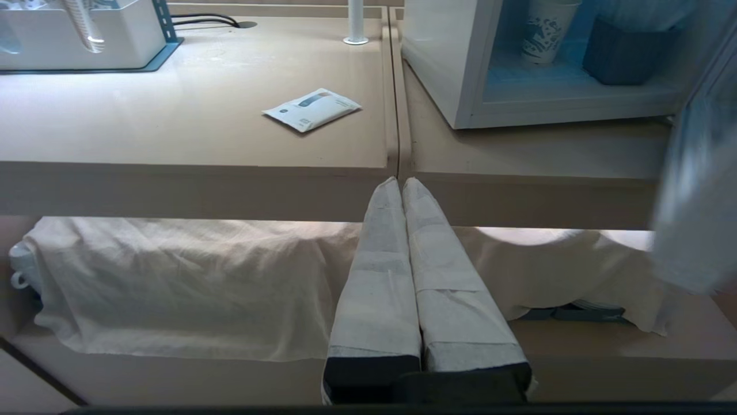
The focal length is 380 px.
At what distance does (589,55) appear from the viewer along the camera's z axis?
56.0 centimetres

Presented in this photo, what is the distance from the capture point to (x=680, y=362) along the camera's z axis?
0.824 meters

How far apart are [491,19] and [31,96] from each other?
71.0 centimetres

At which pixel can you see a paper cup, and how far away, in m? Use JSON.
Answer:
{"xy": [544, 28], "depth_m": 0.562}

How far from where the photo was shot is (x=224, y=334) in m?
0.823

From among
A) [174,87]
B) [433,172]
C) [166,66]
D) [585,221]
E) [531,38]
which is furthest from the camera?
[166,66]

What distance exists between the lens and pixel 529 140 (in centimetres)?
52.8

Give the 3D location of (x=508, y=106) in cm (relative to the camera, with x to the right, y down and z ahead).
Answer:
(19.2, -14.5, 50.9)

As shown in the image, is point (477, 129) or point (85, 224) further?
point (85, 224)

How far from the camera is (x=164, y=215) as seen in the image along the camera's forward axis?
53.1 centimetres

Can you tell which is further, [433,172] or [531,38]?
[531,38]

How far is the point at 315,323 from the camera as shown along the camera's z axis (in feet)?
2.595

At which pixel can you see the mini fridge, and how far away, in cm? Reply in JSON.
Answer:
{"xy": [437, 70], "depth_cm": 55.9}

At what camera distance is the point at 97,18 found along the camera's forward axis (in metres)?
0.634

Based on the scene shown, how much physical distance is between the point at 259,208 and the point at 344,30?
57.4 centimetres

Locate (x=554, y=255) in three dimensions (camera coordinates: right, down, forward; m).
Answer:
(0.373, 0.082, 0.744)

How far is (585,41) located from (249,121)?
0.528 metres

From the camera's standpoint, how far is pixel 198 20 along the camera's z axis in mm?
907

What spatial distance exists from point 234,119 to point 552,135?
46.6cm
